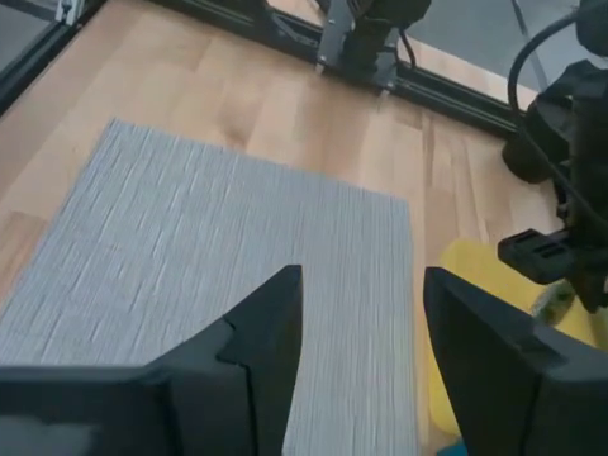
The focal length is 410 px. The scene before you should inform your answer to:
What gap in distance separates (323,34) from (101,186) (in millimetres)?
397

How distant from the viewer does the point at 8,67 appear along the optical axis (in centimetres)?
43.9

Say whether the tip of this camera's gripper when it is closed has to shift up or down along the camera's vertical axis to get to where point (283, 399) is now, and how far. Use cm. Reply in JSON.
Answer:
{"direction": "down", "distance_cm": 2.1}

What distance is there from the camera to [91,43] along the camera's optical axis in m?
0.500

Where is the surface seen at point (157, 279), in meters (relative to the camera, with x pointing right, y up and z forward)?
(-0.128, -0.045, 0.366)

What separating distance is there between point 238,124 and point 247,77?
3.59 inches

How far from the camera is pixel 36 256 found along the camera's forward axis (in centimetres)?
34.7

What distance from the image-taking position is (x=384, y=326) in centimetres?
40.9

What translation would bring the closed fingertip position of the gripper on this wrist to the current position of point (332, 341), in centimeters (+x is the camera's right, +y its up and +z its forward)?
(1.1, -8.8, 27.4)

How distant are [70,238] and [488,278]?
429 millimetres

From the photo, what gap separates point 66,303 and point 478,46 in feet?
10.014

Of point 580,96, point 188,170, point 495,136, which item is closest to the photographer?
point 580,96

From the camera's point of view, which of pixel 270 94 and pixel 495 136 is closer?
pixel 270 94

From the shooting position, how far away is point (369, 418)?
1.160 feet

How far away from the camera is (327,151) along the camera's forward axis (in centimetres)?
52.3

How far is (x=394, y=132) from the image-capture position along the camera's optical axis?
58.7 centimetres

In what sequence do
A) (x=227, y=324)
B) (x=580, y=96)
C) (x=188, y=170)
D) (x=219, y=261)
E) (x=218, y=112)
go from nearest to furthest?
(x=227, y=324)
(x=580, y=96)
(x=219, y=261)
(x=188, y=170)
(x=218, y=112)

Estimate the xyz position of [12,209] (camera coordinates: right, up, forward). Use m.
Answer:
(-0.253, 0.016, 0.365)

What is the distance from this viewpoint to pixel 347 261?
1.440 feet

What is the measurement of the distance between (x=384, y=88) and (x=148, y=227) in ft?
1.335

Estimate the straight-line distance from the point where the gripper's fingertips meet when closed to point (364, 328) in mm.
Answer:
306

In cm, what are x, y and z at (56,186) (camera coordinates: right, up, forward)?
(-22.9, 3.8, 38.8)

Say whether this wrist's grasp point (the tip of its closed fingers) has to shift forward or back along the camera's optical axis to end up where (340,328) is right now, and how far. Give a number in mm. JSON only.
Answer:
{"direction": "forward", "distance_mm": 284}

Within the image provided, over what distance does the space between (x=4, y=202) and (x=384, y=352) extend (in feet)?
1.210

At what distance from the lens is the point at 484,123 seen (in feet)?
2.143

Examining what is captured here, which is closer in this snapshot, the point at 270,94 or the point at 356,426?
the point at 356,426

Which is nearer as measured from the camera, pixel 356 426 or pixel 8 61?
pixel 356 426
